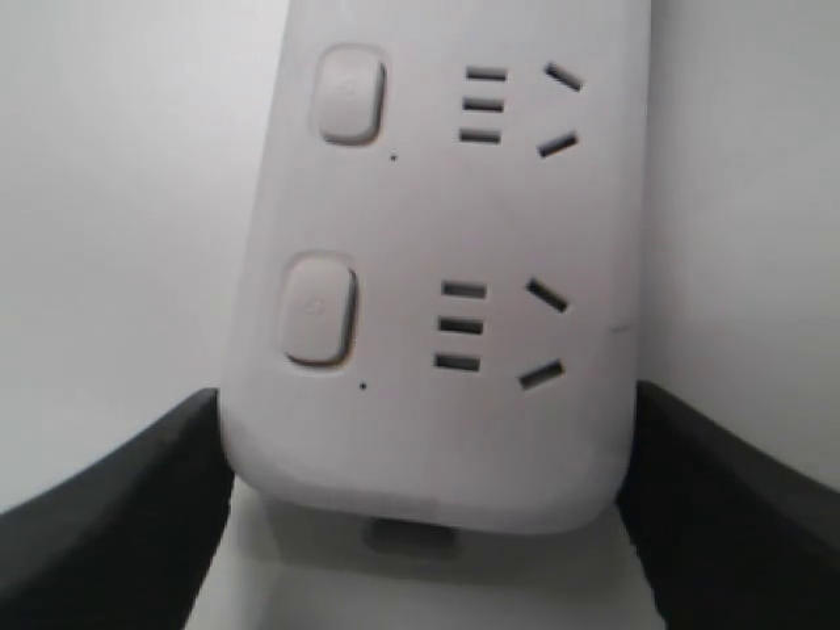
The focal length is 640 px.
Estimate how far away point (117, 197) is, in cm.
15.4
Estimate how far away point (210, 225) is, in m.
0.151
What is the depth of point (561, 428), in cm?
10.5
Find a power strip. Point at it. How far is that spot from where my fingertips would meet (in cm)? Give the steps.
Where the fingertips would meet: pixel (426, 458), depth ~ 12.0 cm
Power strip: pixel (433, 353), depth ~ 10.9 cm
Ahead = object depth - fingertip depth = 10.9 - 12.0 = -1.1 cm
Right of the fingertips ~ 0.1 cm
Down from the fingertips ~ -2.0 cm
Total distance = sqrt(ahead**2 + right**2 + down**2) = sqrt((-1.1)**2 + 0.1**2 + (-2.0)**2) = 2.3 cm
